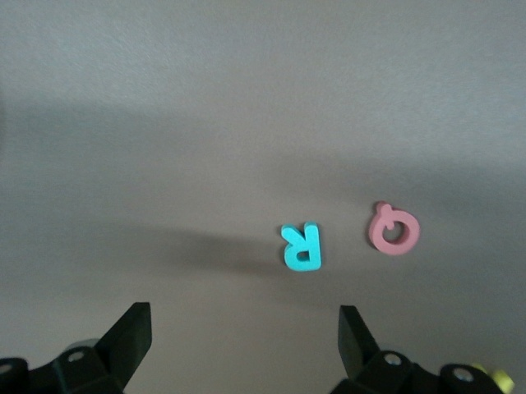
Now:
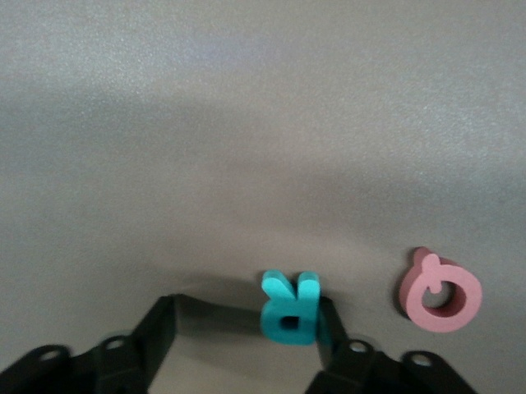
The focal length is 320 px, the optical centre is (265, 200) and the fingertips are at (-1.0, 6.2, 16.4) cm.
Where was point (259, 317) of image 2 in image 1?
[283, 255]
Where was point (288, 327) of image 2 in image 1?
[303, 258]
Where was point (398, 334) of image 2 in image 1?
[369, 259]
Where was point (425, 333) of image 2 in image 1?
[387, 257]
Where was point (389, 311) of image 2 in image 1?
[363, 244]
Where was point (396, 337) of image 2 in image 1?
[369, 262]
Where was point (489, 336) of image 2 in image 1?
[426, 256]
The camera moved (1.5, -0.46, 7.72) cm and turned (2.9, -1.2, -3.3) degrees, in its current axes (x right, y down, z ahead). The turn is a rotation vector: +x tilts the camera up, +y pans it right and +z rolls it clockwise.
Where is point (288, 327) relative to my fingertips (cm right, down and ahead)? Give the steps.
Match in image 1: (303, 258)
Lens distortion: small
With the camera's turn undone = (303, 258) rotated by (-2.9, 1.2, 3.3) degrees = (306, 277)
Disparity in y = 277 − 327 = -50 px
Pixels from centre = 277 − 200 = 77 px
Depth = (focal length × move down − pixels from centre × move ahead) ÷ disparity = (320 × (-0.46) − 77 × 7.72) ÷ (-50) = (-147.2 − 594.44) ÷ (-50) = -741.64 ÷ (-50) = 14.8 cm
Right of the camera = (x − centre x) × depth ÷ focal length = (288 − 265) × 14.8 ÷ 320 = 1.1 cm
Down from the camera = (y − centre y) × depth ÷ focal length = (327 − 200) × 14.8 ÷ 320 = 5.9 cm
From the fingertips = (right, down, depth) − fingertips = (1.1, 5.9, 14.8) − (-1.0, 6.2, 16.4) = (2.1, -0.3, -1.6) cm
Between the fingers? maybe
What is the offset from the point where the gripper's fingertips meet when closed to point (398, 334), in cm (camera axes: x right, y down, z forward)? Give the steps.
Match in image 1: (369, 259)
Lens distortion: small
With the camera's turn undone = (369, 259) rotated by (-2.9, 1.2, 3.3) degrees = (374, 283)
Disparity in y = 283 − 334 = -51 px
Pixels from centre = 283 − 200 = 83 px
Depth = (focal length × move down − pixels from centre × move ahead) ÷ disparity = (320 × (-0.46) − 83 × 7.72) ÷ (-51) = (-147.2 − 640.76) ÷ (-51) = -787.96 ÷ (-51) = 15.5 cm
Right of the camera = (x − centre x) × depth ÷ focal length = (398 − 265) × 15.5 ÷ 320 = 6.4 cm
Down from the camera = (y − centre y) × depth ÷ focal length = (334 − 200) × 15.5 ÷ 320 = 6.5 cm
From the fingertips = (right, down, depth) − fingertips = (6.4, 6.5, 15.5) − (-1.0, 6.2, 16.4) = (7.4, 0.3, -0.9) cm
Between the fingers? no
